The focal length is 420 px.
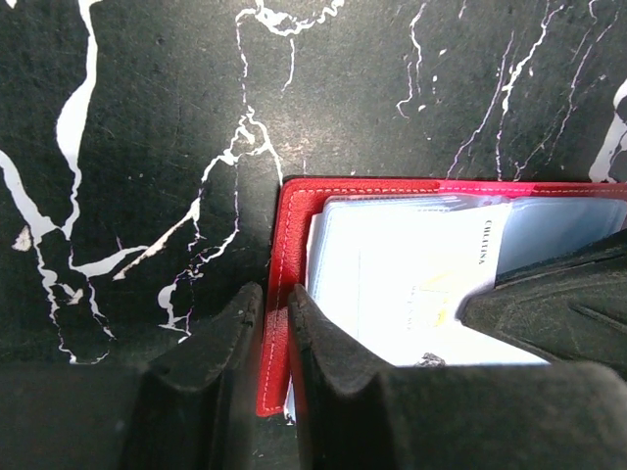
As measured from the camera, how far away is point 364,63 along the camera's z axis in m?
0.12

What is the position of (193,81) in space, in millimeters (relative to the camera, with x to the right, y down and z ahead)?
(-32, -40, 109)

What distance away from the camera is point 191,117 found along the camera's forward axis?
0.11 meters

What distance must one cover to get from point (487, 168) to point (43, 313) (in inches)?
6.24

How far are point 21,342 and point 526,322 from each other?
0.17m

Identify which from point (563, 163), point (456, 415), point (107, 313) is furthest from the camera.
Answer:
point (563, 163)

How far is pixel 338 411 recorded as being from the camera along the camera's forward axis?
0.153 ft

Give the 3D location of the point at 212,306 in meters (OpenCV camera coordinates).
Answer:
(-0.036, 0.025, 0.145)

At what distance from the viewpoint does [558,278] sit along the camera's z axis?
153 mm

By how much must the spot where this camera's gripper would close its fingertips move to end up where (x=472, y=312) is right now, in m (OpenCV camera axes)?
(0.075, 0.011, 0.018)

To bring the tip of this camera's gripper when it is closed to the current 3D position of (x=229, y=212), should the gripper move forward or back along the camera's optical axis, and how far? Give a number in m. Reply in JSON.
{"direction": "back", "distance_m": 0.018}

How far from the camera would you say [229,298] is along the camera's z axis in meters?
0.15

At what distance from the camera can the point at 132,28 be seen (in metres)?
0.10

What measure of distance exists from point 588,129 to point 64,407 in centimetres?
19.3

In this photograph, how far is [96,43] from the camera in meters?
0.10

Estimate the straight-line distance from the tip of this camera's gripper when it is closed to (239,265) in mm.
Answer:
15

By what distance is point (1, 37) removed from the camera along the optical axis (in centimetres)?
8.9

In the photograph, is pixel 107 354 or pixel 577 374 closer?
pixel 577 374

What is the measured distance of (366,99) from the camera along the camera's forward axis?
12.9 cm

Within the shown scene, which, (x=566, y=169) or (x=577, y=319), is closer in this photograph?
(x=577, y=319)

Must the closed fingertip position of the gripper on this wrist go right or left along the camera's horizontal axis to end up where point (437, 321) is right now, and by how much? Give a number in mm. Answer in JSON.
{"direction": "right", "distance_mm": 63}

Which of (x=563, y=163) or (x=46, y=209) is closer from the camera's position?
(x=46, y=209)

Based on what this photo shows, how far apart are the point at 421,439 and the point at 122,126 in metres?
0.10

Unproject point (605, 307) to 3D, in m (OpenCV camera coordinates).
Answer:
(0.098, 0.025, 0.149)

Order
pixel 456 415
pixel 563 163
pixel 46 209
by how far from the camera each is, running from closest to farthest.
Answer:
pixel 456 415 < pixel 46 209 < pixel 563 163

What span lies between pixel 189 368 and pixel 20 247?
75 millimetres

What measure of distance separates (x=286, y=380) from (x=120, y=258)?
0.09 m
